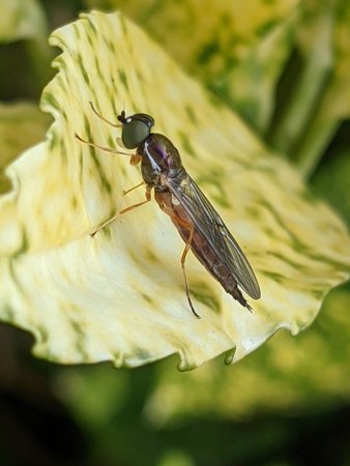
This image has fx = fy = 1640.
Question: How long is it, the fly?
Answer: It comes to about 0.5 inches.

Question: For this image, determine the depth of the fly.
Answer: About 3.1 inches from the camera.

